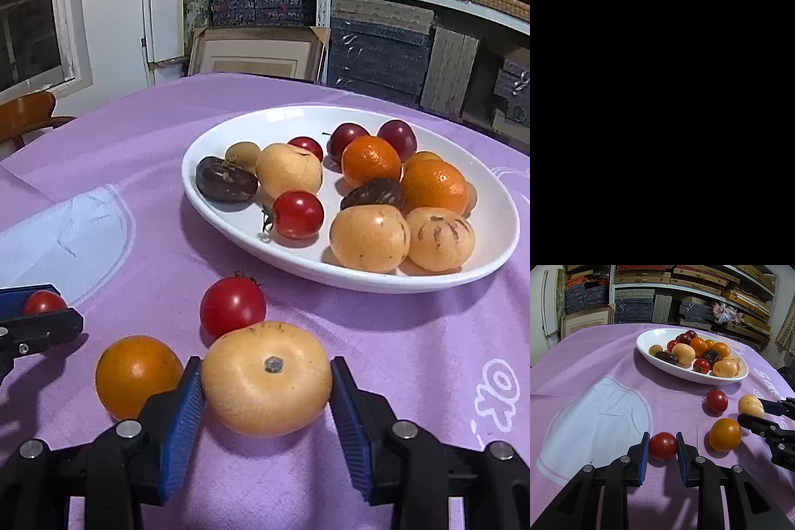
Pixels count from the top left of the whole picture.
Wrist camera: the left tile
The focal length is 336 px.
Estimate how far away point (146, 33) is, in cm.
109.6
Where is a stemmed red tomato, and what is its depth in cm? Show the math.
Pixel: (232, 306)
Edge pixels: (199, 316), (262, 292)
Size in pixels = √((262 - 199)² + (316 - 292)²) = 67 px
True size ≈ 3.1 cm
Distance = focal length × true size / size in pixels = 336 × 3.1 / 67 = 15.5 cm
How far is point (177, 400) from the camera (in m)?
0.09
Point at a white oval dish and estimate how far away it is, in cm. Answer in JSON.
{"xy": [498, 230], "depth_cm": 19.5}
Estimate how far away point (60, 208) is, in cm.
22.5
